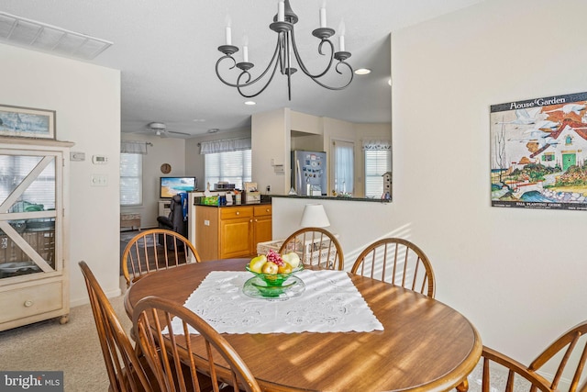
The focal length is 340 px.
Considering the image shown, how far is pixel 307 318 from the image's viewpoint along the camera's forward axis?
1.21 meters

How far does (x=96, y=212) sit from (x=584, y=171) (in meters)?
3.89

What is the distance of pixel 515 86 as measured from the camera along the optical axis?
81.7 inches

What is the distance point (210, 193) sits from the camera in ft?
16.4

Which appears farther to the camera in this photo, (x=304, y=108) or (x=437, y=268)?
(x=304, y=108)

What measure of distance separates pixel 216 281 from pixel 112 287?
2455mm

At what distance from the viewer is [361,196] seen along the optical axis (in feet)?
22.5

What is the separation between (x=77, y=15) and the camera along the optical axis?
2338mm

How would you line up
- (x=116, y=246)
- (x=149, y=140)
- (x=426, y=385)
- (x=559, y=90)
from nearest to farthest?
(x=426, y=385) < (x=559, y=90) < (x=116, y=246) < (x=149, y=140)

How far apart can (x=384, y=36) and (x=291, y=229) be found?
78.2 inches

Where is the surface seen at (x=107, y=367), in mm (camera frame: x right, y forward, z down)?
(-624, 1140, 576)

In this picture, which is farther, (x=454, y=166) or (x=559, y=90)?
(x=454, y=166)

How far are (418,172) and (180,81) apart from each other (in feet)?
9.33

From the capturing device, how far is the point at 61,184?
2762 mm

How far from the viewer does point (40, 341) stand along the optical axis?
98.8 inches

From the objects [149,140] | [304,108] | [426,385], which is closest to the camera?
[426,385]

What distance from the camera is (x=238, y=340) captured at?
41.1 inches

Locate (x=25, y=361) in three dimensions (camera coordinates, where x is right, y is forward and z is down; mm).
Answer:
(-1758, 2225, 1082)

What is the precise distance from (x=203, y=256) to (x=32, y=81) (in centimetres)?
281

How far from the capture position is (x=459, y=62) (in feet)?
7.54

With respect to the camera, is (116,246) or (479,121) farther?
(116,246)

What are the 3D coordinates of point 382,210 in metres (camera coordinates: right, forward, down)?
(0.71, 2.70, 0.12)

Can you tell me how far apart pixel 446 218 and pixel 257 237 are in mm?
3139
